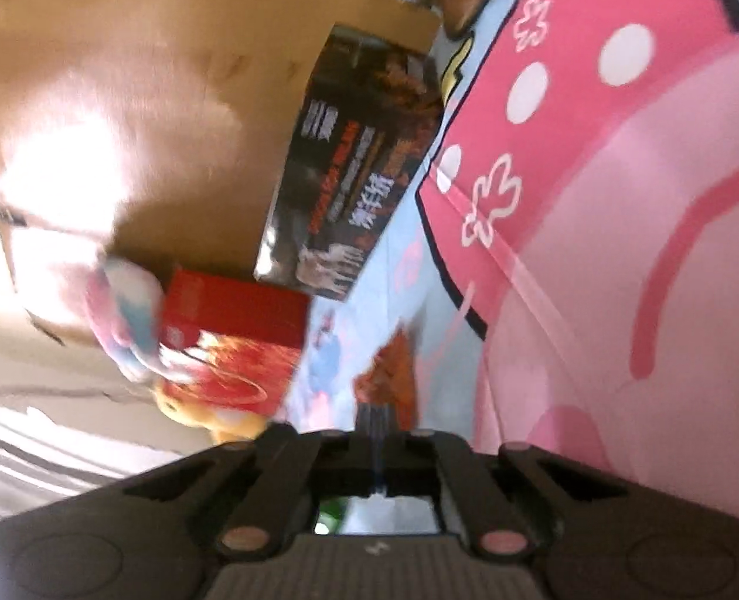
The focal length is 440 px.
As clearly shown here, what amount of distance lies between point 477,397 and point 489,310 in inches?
1.26

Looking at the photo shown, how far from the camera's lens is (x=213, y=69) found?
1.168 feet

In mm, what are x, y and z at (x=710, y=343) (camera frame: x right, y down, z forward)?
(69, 8, 68)

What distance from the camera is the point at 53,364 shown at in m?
0.804

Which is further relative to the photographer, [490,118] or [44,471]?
[44,471]

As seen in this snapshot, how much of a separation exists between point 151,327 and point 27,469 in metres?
0.991

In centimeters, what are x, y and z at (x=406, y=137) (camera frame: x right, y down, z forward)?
(2.2, -9.9, 25.3)

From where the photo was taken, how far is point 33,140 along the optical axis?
380 mm

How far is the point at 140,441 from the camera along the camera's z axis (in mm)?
829

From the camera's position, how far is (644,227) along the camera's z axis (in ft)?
0.299

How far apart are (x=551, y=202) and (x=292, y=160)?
18.5cm

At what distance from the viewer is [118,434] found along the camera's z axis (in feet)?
2.677

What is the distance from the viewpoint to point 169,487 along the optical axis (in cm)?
6.8

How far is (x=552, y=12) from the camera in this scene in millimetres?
138

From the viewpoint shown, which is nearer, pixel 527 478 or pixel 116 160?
pixel 527 478

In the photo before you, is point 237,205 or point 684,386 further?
point 237,205

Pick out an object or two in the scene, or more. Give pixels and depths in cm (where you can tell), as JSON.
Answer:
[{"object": "dark box", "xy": [355, 167], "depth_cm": 27.1}, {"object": "red carton", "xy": [235, 338], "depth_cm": 54.0}, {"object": "orange-red snack packet", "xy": [391, 379]}]
